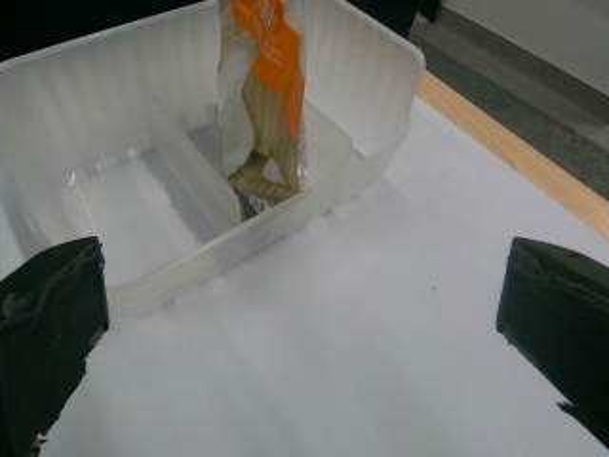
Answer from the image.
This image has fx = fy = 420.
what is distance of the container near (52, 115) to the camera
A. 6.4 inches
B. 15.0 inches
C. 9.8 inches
C. 9.8 inches

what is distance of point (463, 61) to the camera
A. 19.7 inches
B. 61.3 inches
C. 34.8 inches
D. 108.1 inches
B. 61.3 inches

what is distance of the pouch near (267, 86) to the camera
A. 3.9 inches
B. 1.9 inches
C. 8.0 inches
C. 8.0 inches

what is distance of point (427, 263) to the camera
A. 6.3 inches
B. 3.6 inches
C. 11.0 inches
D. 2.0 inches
C. 11.0 inches

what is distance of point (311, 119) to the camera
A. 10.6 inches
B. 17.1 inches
A. 10.6 inches

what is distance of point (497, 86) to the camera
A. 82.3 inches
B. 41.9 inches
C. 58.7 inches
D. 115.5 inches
C. 58.7 inches

